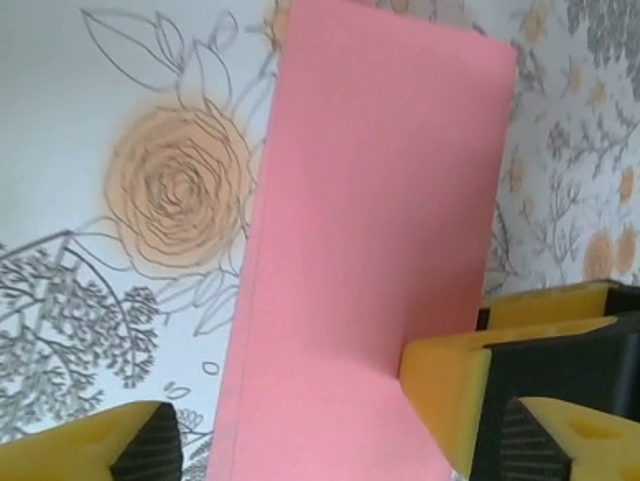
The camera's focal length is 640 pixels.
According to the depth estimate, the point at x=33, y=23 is 12.4 centimeters from the camera.
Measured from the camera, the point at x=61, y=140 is 13.1 centimeters away.
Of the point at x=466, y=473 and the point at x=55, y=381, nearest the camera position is the point at x=55, y=381.
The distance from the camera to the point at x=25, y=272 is 13.0 centimeters.
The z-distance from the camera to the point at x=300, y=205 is 17.8 centimeters.
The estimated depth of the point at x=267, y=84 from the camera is 16.7 centimeters.
